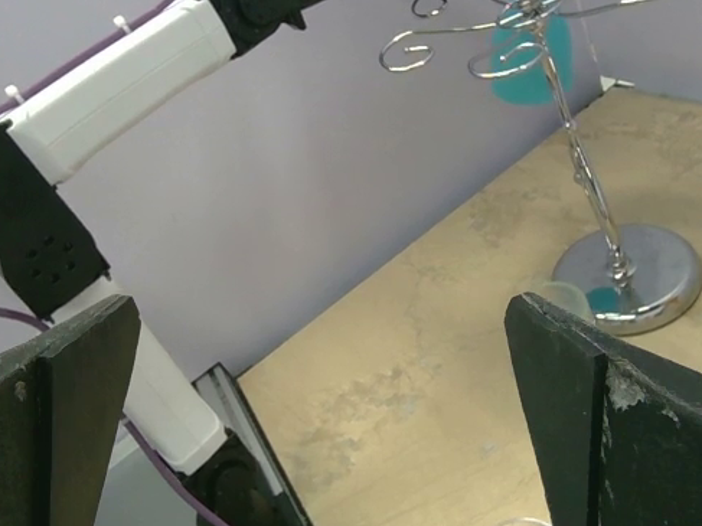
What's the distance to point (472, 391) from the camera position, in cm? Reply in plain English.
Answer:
The camera sees point (472, 391) at a depth of 66.3 centimetres.
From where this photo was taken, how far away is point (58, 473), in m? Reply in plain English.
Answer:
Relative to the camera, point (58, 473) sits at a depth of 0.105 metres.
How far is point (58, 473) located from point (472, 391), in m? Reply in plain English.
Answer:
Going straight from point (58, 473) to point (472, 391) covers 0.593 metres.
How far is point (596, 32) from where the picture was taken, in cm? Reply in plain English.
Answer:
Relative to the camera, point (596, 32) sits at a depth of 93.5 centimetres.
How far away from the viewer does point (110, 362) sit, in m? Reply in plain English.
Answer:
Point (110, 362) is at a depth of 0.130 metres.
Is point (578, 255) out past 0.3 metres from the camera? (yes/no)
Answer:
yes
